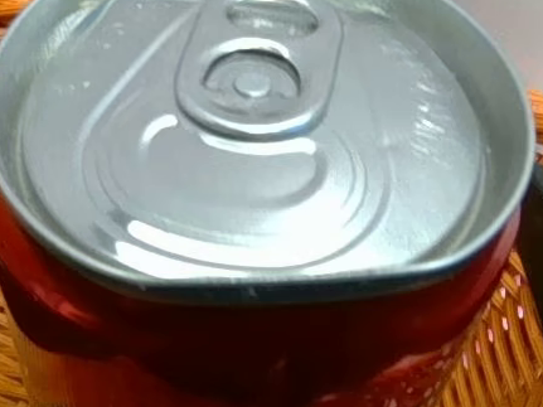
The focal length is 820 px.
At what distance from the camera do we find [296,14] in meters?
0.088

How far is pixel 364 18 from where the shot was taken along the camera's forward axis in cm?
9.4

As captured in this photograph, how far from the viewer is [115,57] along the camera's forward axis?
86 mm

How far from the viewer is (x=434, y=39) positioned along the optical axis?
0.308ft

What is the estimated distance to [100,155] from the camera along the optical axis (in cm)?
7.7

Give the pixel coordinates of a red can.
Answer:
(245,335)

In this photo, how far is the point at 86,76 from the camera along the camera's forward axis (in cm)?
8.4

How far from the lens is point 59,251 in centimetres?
7.1

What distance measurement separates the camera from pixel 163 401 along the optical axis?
0.080 metres
